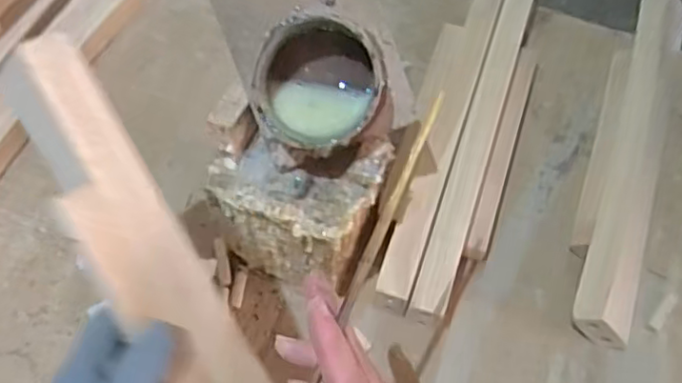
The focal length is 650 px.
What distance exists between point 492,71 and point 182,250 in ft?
1.287

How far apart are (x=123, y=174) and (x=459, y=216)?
0.301 meters

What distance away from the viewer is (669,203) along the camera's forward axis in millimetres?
609

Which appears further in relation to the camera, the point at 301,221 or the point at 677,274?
the point at 677,274

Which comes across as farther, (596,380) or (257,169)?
(596,380)

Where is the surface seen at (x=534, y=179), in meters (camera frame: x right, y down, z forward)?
(0.186, -0.010, 0.625)

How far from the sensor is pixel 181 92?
66.4 cm

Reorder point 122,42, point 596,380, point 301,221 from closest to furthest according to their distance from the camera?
point 301,221, point 596,380, point 122,42

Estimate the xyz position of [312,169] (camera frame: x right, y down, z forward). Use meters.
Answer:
(-0.021, -0.016, 0.482)

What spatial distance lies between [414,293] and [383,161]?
124 mm

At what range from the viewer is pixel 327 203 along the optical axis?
46.8cm

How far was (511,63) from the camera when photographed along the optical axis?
64.1 cm

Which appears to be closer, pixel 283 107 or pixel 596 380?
pixel 283 107

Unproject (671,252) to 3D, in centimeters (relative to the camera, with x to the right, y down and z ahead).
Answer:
(30.0, 5.6, 58.6)

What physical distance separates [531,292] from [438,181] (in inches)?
5.09

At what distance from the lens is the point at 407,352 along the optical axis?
54.0 centimetres

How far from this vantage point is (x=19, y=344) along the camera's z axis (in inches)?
21.21

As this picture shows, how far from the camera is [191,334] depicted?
337 millimetres

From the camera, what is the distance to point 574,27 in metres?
0.720

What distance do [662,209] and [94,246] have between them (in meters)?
0.509

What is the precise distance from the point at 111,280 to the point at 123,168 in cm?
6.0

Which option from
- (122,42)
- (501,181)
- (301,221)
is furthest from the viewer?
(122,42)

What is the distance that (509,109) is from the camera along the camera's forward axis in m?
0.624
